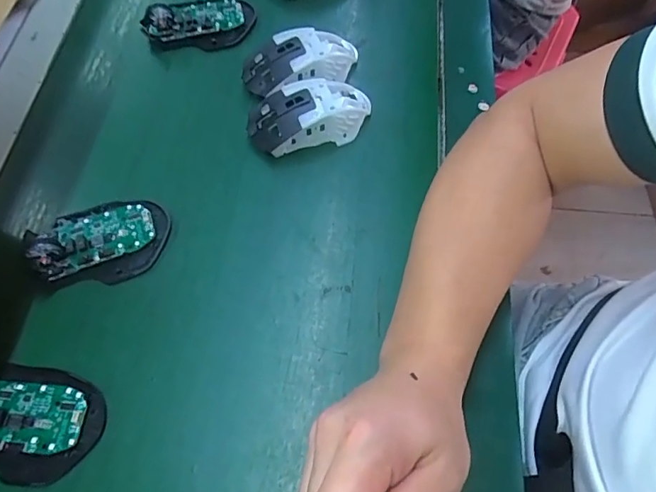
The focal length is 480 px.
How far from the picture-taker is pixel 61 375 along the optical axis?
0.351 meters

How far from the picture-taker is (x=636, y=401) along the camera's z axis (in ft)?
0.988

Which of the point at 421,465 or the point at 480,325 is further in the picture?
the point at 480,325

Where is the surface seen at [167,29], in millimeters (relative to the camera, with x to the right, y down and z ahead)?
(-166, -224, 493)

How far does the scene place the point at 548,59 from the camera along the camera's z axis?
96.3cm

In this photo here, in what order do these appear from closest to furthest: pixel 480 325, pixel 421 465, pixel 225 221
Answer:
pixel 421 465
pixel 480 325
pixel 225 221

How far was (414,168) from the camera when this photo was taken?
1.484 ft

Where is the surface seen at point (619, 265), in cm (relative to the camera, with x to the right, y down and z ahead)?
(69.4, 4.7, 114.0)

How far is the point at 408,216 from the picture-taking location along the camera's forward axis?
0.423 m

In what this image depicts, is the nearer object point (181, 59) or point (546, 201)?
point (546, 201)

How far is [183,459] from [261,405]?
63mm

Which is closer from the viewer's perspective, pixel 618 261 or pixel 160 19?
pixel 160 19

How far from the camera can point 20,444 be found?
0.328 metres

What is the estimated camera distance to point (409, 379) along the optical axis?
0.891 feet

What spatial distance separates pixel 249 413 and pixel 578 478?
229mm

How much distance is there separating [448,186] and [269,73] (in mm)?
217

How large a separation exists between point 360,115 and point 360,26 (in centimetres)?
13.6

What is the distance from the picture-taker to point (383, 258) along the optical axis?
40.0 centimetres

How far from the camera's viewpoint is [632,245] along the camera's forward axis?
3.641ft

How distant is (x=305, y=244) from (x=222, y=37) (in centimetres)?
25.5

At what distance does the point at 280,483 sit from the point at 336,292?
14.3 cm

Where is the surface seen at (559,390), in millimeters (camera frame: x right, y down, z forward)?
(174, 109, 360)

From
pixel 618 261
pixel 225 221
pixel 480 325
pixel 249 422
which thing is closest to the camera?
pixel 480 325
